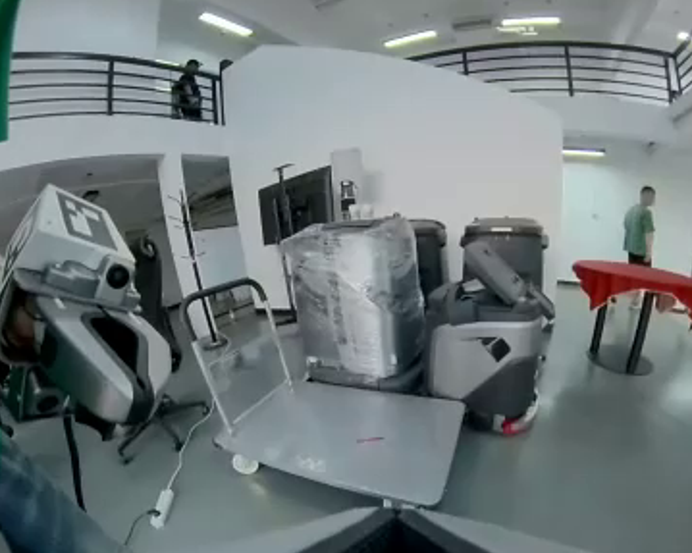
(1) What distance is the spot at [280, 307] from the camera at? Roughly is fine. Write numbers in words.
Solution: four hundred twenty-two centimetres
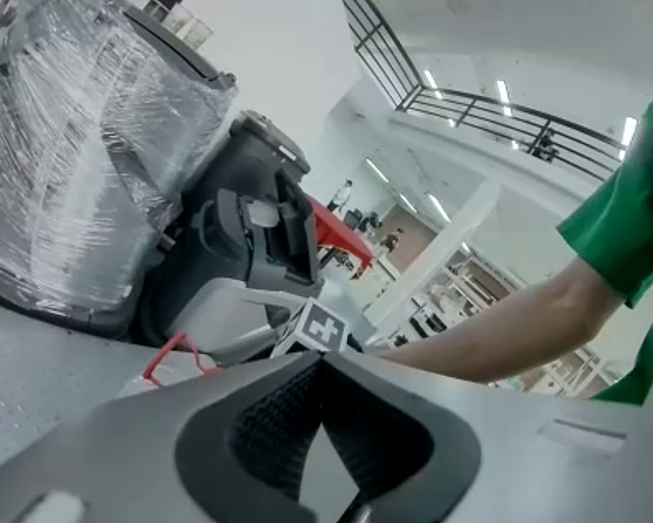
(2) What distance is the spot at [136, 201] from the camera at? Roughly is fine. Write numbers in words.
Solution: fifty-six centimetres
